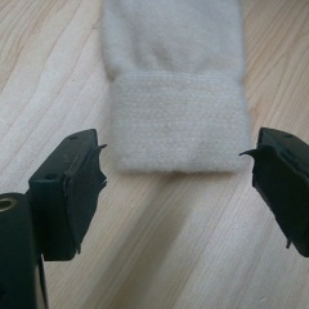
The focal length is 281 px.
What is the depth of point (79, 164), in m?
0.082
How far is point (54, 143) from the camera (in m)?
0.149
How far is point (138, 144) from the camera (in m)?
0.137
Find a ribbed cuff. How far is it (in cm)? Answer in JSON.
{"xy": [176, 123], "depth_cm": 14.2}
